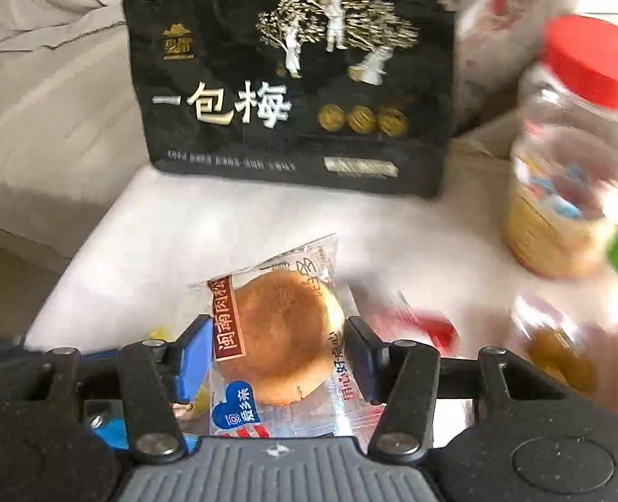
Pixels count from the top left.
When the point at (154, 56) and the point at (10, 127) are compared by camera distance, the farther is the point at (10, 127).
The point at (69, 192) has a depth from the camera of nineteen inches.
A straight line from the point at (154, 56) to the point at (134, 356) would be ten inches long.
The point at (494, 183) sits eleven inches from the camera.
